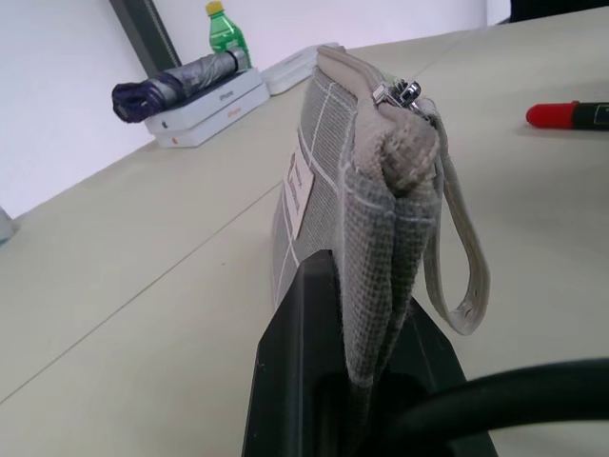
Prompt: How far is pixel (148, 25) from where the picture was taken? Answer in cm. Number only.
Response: 82.4

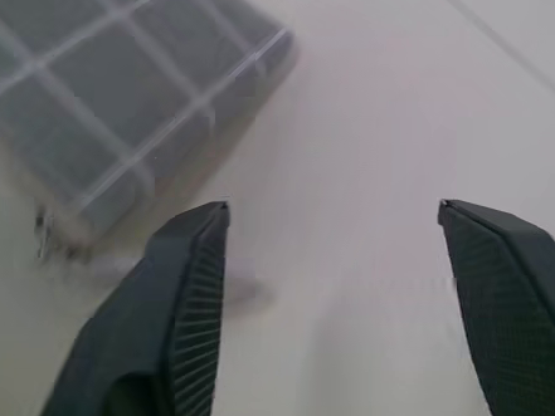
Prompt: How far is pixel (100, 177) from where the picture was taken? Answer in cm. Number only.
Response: 14.3

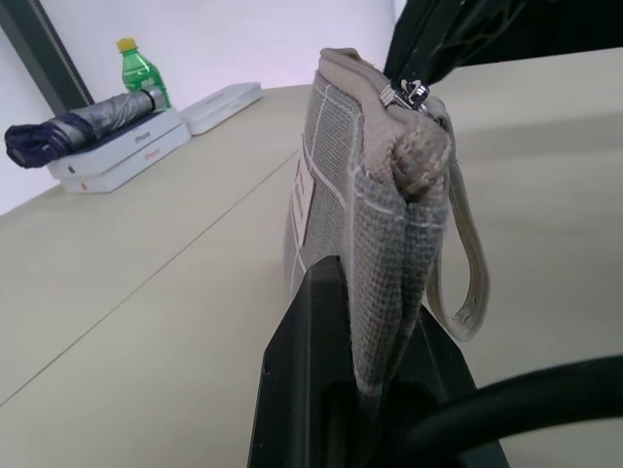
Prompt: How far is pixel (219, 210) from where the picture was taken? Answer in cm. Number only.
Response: 37.6

